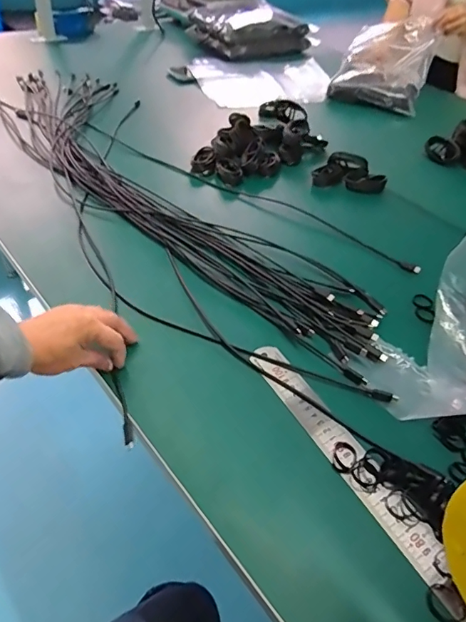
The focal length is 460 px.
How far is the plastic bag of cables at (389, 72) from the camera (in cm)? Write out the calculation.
Endpoints: (422, 16), (391, 111)
Real size ≈ 25.5 cm
Apparent size = sqrt((422 - 391)^2 + (111 - 16)^2) = 100 px
Depth = focal length * real size / apparent size = 460 * 25.5 / 100 = 117.3 cm
